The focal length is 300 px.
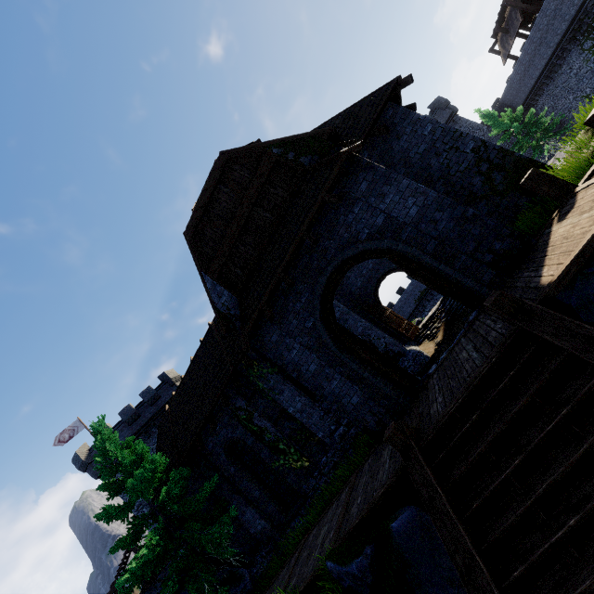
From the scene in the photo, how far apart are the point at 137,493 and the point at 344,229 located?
12.5 metres

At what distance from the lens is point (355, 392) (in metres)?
8.37

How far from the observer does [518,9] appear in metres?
26.6

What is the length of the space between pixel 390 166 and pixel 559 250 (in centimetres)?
677

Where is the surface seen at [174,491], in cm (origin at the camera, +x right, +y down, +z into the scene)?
(-494, 781, 1192)

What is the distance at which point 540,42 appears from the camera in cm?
2739

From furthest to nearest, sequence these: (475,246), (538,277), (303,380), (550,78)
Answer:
(550,78)
(303,380)
(475,246)
(538,277)

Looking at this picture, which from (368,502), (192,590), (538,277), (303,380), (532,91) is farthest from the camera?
(532,91)

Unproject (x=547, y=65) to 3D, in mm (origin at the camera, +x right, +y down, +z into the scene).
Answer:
(24673, -22842, 29297)

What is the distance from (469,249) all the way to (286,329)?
5.36m

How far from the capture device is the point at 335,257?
8.23m

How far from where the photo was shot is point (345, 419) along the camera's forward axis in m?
11.4

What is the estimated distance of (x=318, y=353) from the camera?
8781mm

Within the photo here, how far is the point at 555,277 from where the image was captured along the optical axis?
14.8ft

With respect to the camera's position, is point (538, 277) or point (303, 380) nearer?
point (538, 277)

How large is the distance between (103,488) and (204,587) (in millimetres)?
5453

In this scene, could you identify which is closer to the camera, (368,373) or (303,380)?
(368,373)

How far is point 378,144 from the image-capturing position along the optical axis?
10.8m

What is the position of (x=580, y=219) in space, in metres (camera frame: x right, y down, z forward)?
(4.96, -1.36, 5.20)

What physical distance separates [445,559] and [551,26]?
3971 cm

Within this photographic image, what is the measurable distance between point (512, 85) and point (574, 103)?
255 inches

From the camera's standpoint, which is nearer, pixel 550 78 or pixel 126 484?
pixel 126 484

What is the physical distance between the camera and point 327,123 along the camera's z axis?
1243 cm
